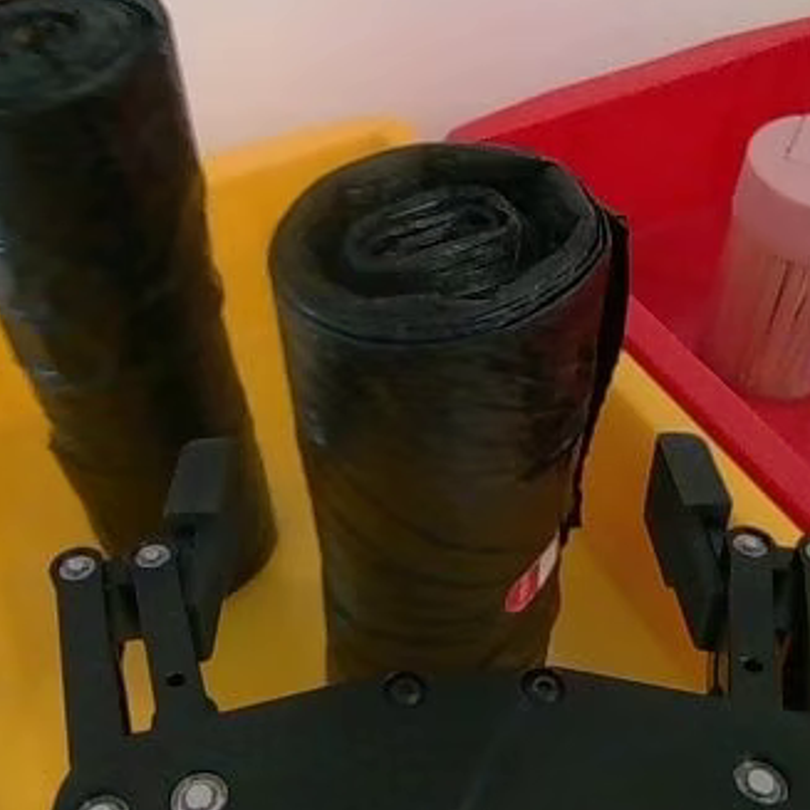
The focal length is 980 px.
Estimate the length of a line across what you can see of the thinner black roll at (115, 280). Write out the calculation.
Actual size ≈ 4.6 cm
Opposite edges: (3, 330), (210, 240)
Size in pixels = √((210 − 3)² + (330 − 240)²) = 226 px
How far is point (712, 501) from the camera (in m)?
0.16
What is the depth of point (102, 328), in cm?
19.6
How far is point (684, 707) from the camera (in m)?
0.11
